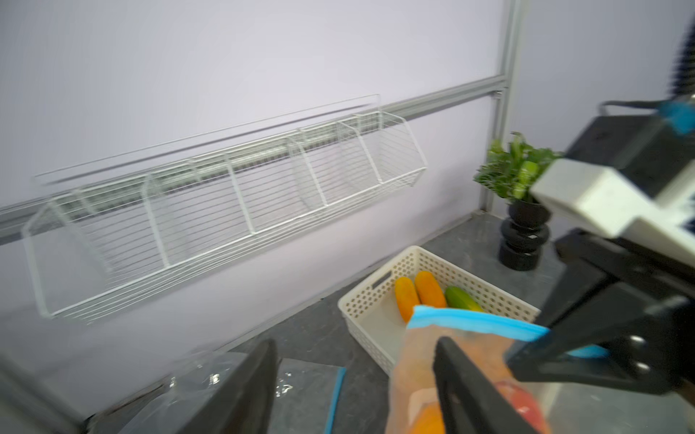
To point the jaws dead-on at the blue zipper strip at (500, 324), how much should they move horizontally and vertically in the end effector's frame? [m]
0.094 m to the right; 0.040 m down.

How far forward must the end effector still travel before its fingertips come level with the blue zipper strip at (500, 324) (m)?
0.045 m.

